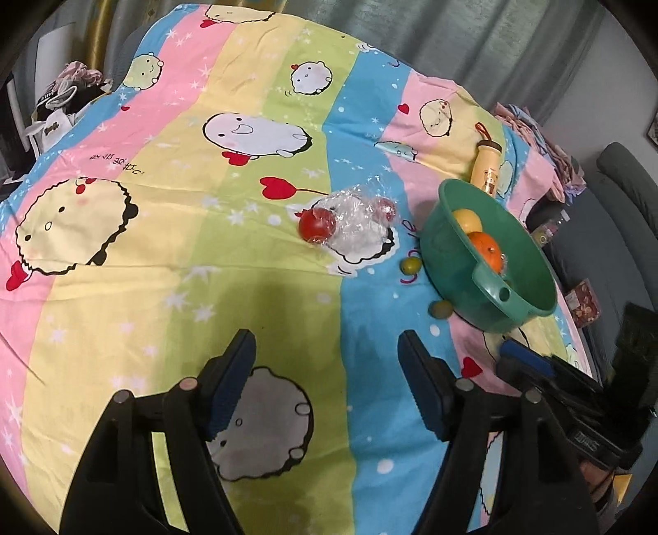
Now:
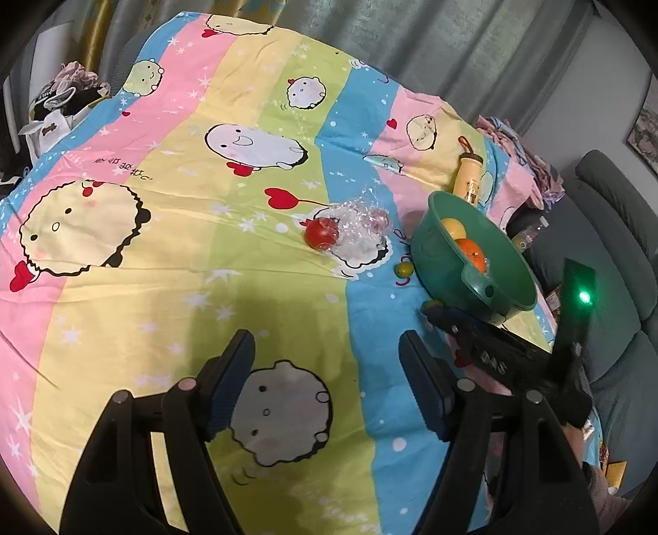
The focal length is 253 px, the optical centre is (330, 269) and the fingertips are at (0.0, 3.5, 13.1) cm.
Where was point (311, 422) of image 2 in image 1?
[287, 436]
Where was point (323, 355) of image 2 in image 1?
[307, 362]
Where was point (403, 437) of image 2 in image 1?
[391, 459]
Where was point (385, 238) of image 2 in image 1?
[392, 229]
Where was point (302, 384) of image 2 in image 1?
[281, 393]
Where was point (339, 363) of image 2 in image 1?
[325, 372]
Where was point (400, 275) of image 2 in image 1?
[406, 272]
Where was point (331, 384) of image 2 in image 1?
[314, 395]
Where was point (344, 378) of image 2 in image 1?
[329, 389]
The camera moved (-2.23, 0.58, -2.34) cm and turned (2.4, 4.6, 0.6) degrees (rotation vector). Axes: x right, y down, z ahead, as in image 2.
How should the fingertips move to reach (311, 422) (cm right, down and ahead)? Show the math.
In image 1: (287, 436)
Lens distortion: too large to triangulate
Depth ≈ 14.3 cm
Right of the camera ≈ -1.2 cm
Down from the camera ≈ 10.0 cm
Offset = (right, down, depth) − fingertips = (-1.2, 10.0, 14.3) − (0.0, 3.5, 13.1) = (-1.2, 6.5, 1.2) cm
If I closed now, would that point be between the fingertips? no
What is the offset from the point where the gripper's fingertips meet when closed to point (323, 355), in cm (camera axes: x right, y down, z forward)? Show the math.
In image 1: (307, 362)
Lens distortion: small
Without the rotation = (307, 362) rotated by (-2.4, -4.6, -0.6) degrees = (287, 376)
Shift in x = 287 − 323 = -36 px
Pixels from centre = 287 − 330 = -43 px
Depth = (focal length × move right − pixels from centre × move ahead) ÷ shift = (253 × (-2.23) − (-43) × (-2.34)) ÷ (-36) = (-564.19 − 100.62) ÷ (-36) = -664.81 ÷ (-36) = 18.5 cm
Right of the camera ≈ -0.5 cm
Down from the camera ≈ 6.6 cm
Offset = (right, down, depth) − fingertips = (-0.5, 6.6, 18.5) − (0.0, 3.5, 13.1) = (-0.5, 3.1, 5.4) cm
If I closed now, would that point be between the fingertips? no
